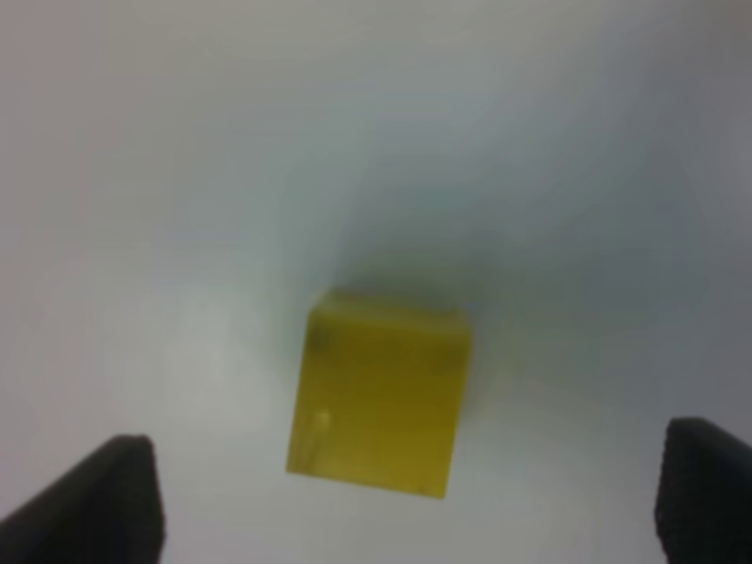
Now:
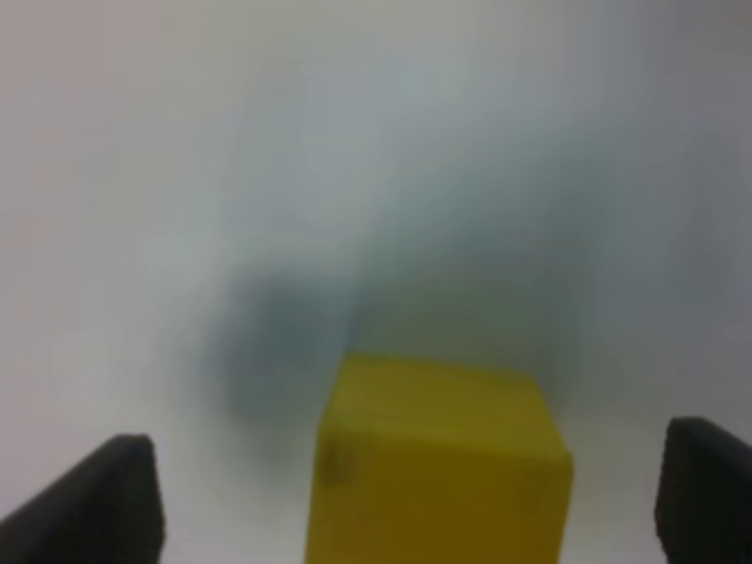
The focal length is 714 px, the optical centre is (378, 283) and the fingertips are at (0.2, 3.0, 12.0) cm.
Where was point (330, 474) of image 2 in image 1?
[315, 344]
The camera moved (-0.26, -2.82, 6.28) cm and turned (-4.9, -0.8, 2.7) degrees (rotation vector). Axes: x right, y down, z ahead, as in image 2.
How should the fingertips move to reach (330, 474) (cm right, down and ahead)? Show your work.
Match in image 1: (315, 344)
Lens distortion: small
Without the rotation = (315, 344) rotated by (4.9, 0.8, -2.7) degrees = (327, 285)
Shift in y = 285 - 474 = -189 px
Pixels from centre = 285 - 283 = 2 px
Depth = (focal length * move down - pixels from centre * move ahead) / shift = (714 * (-2.82) - 2 * 6.28) / (-189) = (-2013.48 - 12.56) / (-189) = -2026.04 / (-189) = 10.7 cm
Right of the camera = (x - centre x) * depth / focal length = (330 - 378) * 10.7 / 714 = -0.7 cm
Down from the camera = (y - centre y) * depth / focal length = (474 - 283) * 10.7 / 714 = 2.9 cm
Offset = (right, down, depth) - fingertips = (-0.7, 2.9, 10.7) - (0.2, 3.0, 12.0) = (-0.9, -0.1, -1.3) cm
Between the fingers? yes
